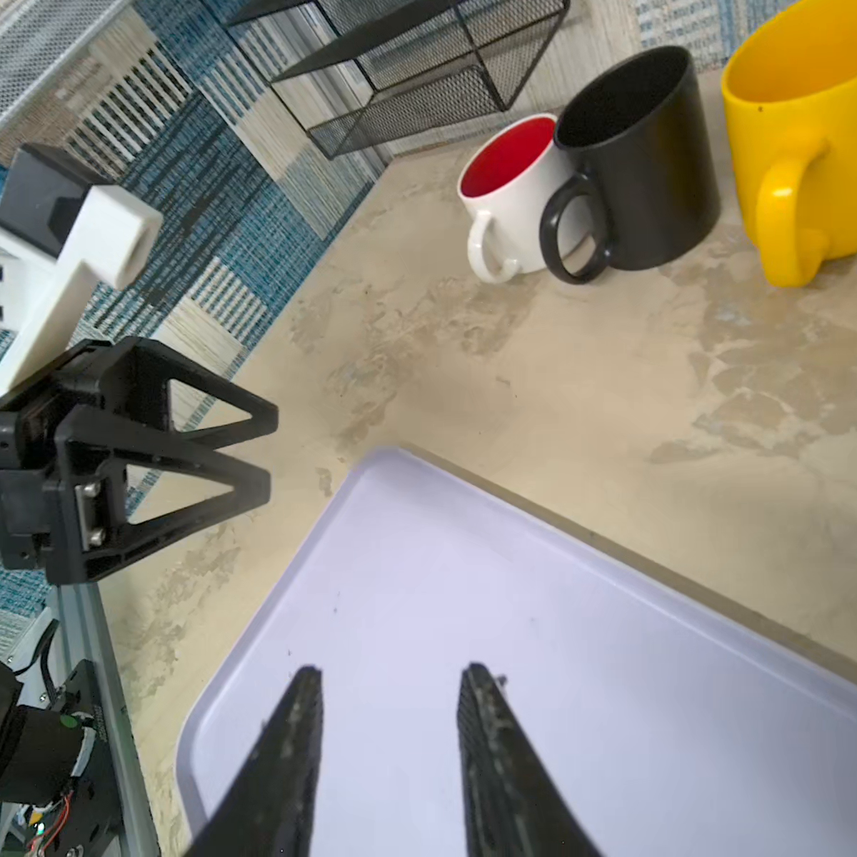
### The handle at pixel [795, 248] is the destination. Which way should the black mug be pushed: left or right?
right

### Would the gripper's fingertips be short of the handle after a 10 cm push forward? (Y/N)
Y

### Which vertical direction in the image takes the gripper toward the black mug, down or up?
up

